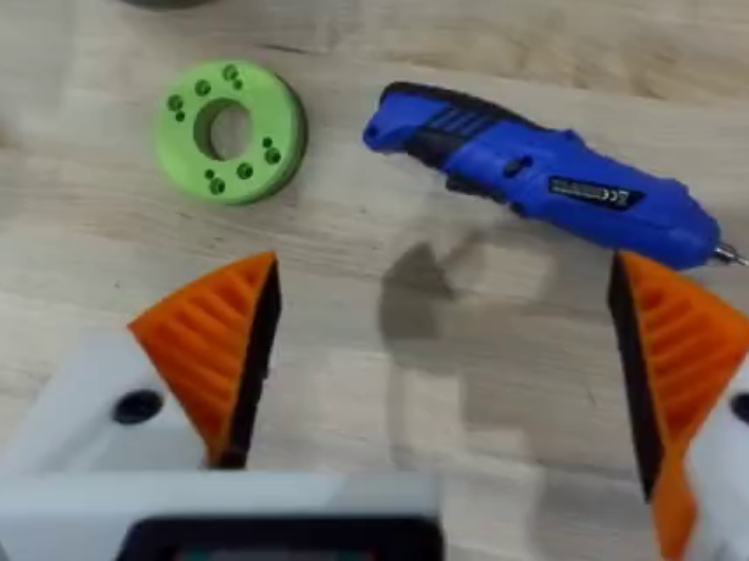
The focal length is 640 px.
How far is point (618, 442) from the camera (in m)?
0.378
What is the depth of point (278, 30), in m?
0.406
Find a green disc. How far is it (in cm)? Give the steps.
Pixel: (236, 182)
Endpoints: (157, 132), (305, 132)
Apparent size = 305 - 157 = 148 px
Actual size ~ 9.0 cm
Distance = focal length * actual size / apparent size = 640 * 9.0 / 148 = 38.9 cm
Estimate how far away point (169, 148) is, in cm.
38.8
